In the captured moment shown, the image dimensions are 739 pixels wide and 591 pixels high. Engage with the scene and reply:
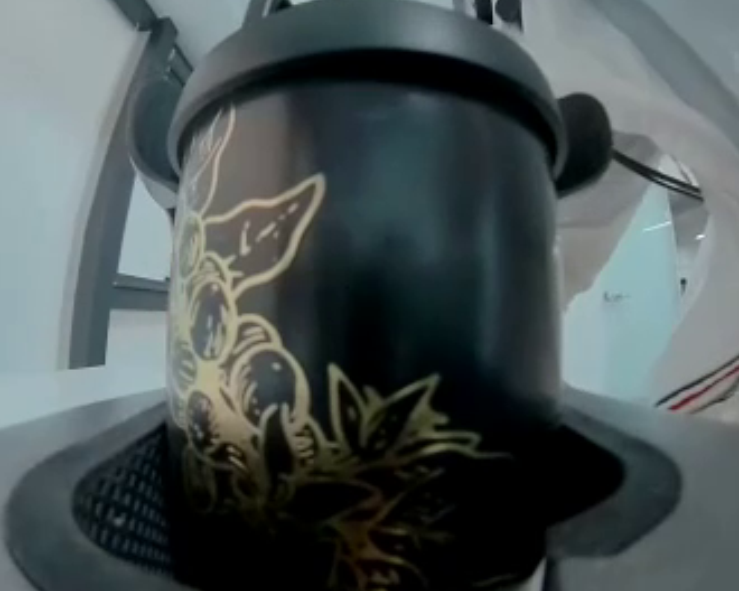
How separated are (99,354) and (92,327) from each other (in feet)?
0.290

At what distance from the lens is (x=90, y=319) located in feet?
2.498

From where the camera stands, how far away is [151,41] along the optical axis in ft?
2.572

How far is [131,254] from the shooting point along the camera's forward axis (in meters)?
0.993

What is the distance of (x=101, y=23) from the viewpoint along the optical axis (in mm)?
625

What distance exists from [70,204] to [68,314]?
297mm

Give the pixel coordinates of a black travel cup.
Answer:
[361,314]

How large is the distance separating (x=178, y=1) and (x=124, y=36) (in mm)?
217

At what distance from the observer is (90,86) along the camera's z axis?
673 millimetres

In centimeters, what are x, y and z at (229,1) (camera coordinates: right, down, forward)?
(-45.2, -91.8, 76.3)

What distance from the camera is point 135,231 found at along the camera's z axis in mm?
995

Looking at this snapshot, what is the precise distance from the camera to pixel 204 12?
797 millimetres

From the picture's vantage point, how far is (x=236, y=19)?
842 mm

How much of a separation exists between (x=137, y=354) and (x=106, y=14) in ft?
3.758

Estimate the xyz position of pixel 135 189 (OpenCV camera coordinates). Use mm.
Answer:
(-794, -327, 956)
